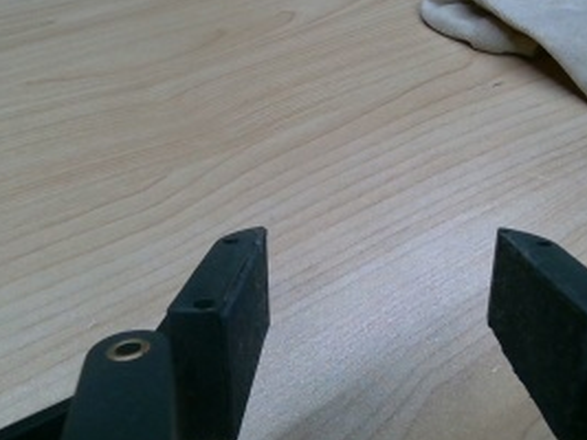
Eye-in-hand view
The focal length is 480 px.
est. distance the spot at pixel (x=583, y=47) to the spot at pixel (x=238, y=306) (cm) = 21
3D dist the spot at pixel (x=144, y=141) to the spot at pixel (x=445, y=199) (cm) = 12
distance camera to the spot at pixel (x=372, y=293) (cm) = 15
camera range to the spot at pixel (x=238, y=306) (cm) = 8
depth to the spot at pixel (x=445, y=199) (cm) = 17
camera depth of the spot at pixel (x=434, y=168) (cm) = 18
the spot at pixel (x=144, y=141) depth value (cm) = 20
